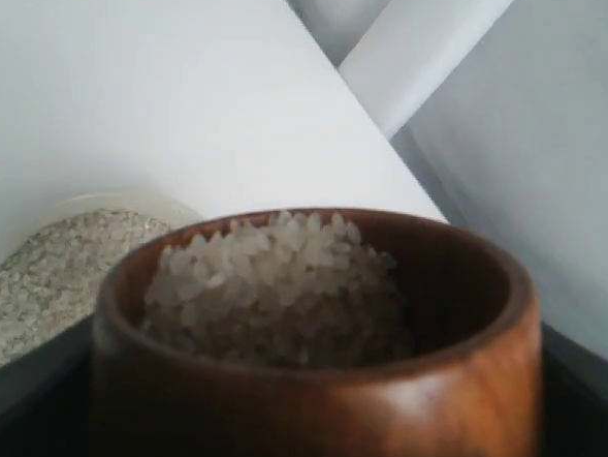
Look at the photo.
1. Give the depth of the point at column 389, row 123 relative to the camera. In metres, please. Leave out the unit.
0.453
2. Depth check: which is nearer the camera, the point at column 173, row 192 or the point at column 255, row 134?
point at column 173, row 192
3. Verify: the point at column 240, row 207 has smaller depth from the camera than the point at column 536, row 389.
No.
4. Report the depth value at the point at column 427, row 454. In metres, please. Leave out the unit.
0.066
